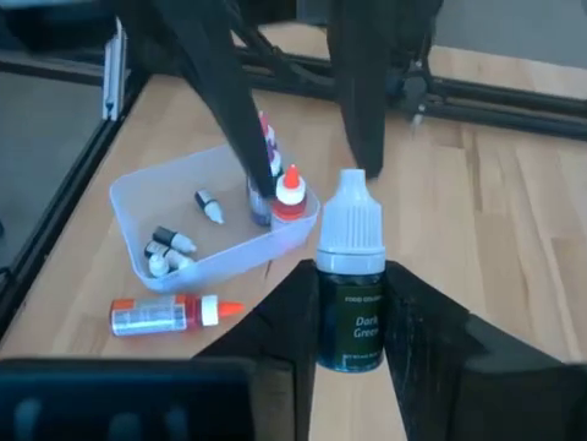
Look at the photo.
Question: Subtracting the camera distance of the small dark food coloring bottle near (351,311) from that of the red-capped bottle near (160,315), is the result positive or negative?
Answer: positive

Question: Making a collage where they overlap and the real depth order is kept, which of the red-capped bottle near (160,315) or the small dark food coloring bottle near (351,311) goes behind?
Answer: the red-capped bottle

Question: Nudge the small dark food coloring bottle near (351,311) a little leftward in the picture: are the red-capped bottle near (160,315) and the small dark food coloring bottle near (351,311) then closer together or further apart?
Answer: closer together

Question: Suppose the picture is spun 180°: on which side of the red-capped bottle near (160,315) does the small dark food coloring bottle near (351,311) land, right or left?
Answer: left

